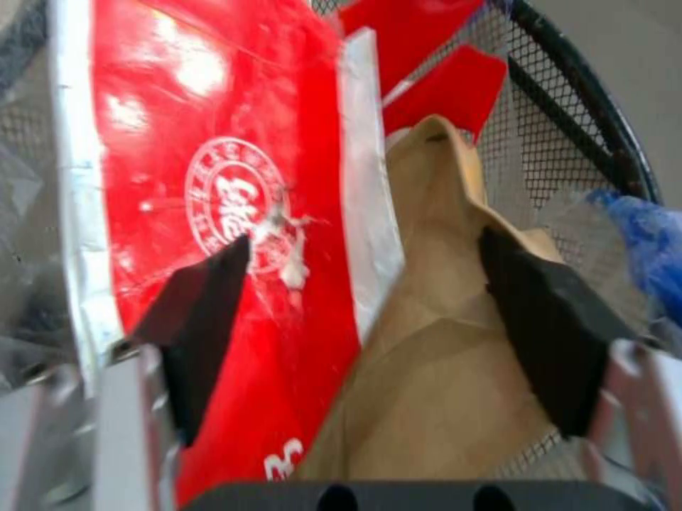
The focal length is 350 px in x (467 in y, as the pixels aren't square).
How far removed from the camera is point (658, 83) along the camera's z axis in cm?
112.7
